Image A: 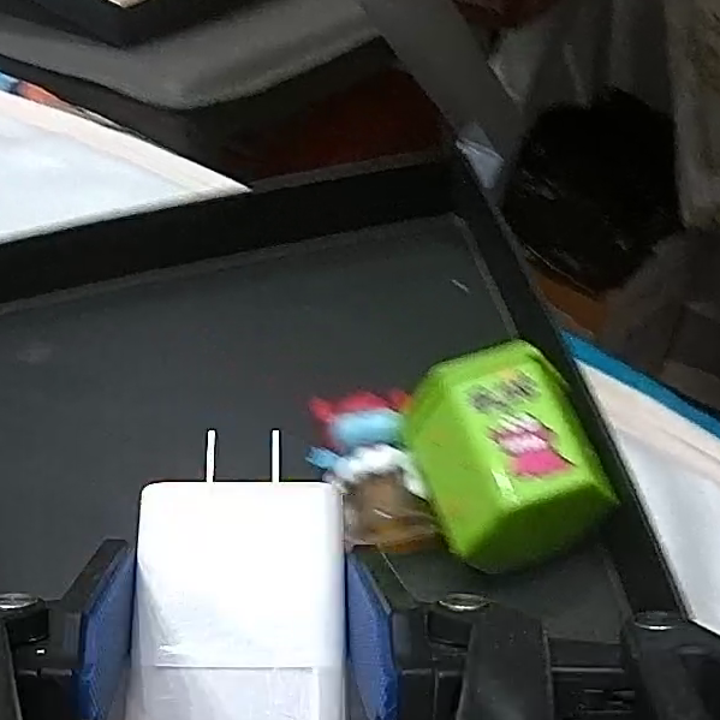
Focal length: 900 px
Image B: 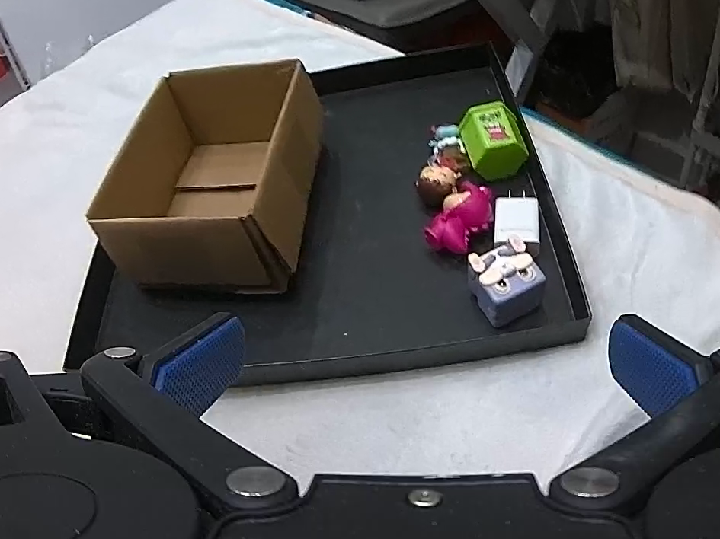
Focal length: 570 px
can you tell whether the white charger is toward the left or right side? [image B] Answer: right
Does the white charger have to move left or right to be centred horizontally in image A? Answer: right
